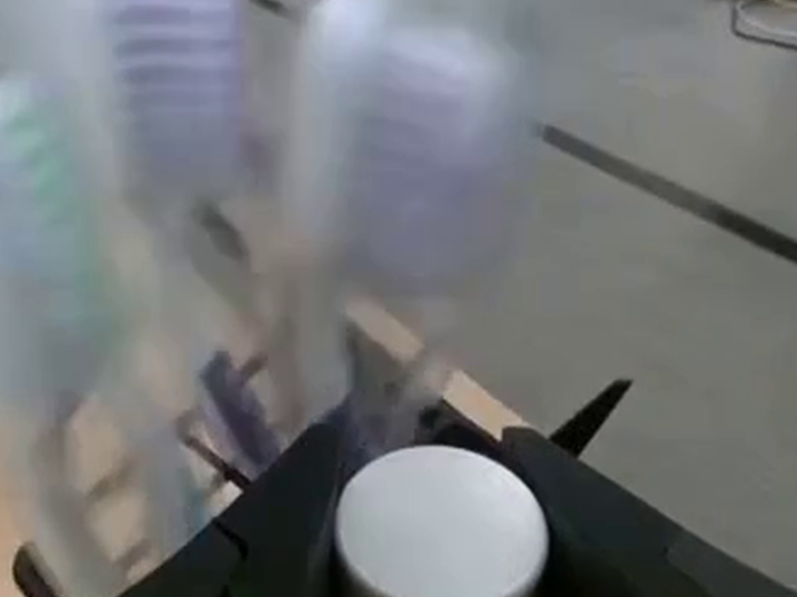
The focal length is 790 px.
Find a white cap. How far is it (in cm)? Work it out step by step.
Pixel: (439, 525)
Opposite edges: (342, 586), (534, 586)
Size in pixels = 534 - 342 = 192 px
True size ≈ 1.9 cm
Distance from the camera = focal length · true size / size in pixels = 790 · 1.9 / 192 = 7.8 cm
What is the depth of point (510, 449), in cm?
9.7
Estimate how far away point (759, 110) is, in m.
2.125
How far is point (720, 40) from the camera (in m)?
2.454
